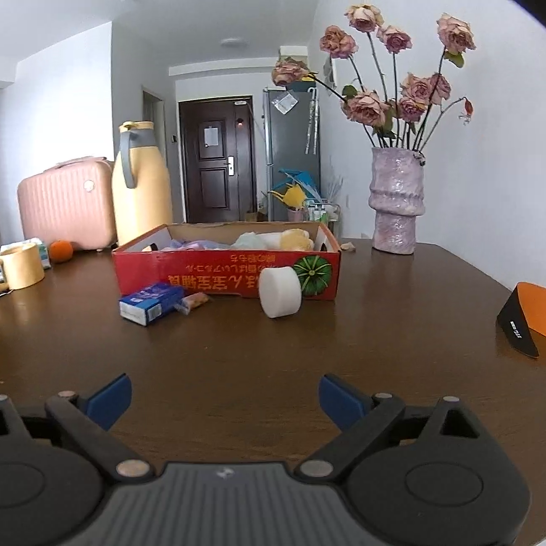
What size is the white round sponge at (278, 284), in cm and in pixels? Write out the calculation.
True size: about 5.7 cm
Opposite edges: (276, 267), (284, 316)
Apparent size = sqrt((284 - 276)^2 + (316 - 267)^2) = 50 px
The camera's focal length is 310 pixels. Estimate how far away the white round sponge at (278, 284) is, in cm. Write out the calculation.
Depth = focal length * true size / apparent size = 310 * 5.7 / 50 = 35.3 cm
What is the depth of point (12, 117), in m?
2.43
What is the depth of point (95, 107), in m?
2.37
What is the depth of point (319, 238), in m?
0.55
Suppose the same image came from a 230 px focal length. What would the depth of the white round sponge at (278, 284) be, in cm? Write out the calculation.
Depth = focal length * true size / apparent size = 230 * 5.7 / 50 = 26.2 cm
